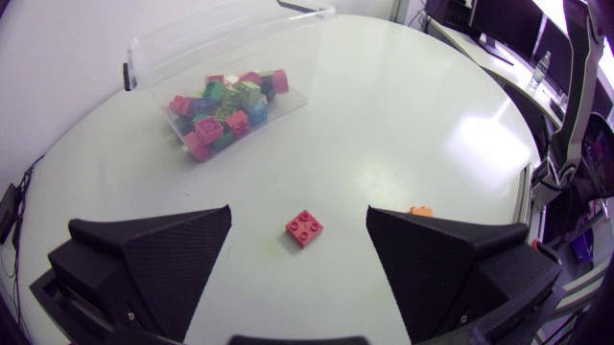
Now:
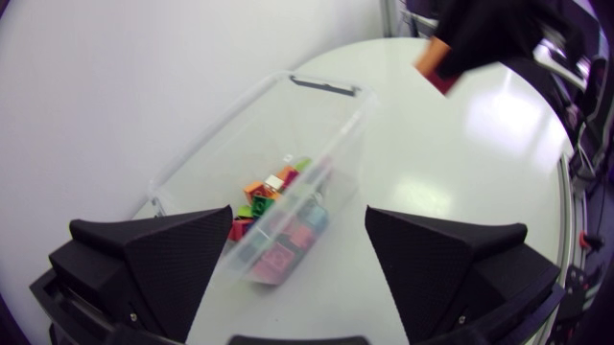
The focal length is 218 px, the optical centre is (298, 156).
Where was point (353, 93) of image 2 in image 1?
[318, 11]
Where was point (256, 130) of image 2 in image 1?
[234, 31]
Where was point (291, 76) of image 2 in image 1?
out of view
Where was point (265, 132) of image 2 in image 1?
[240, 36]
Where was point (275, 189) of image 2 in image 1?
[231, 84]
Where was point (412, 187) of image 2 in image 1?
[356, 120]
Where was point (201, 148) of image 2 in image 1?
[184, 27]
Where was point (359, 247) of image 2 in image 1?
[286, 149]
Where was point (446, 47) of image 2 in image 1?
moved
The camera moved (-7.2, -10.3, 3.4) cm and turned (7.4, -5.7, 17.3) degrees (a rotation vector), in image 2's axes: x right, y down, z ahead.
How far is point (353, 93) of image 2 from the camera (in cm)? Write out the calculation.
In image 1: (318, 11)
Lens distortion: too large to triangulate
Estimated depth: about 27.3 cm
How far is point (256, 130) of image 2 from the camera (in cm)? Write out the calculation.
In image 1: (234, 31)
Lens distortion: too large to triangulate
Estimated depth: about 34.7 cm
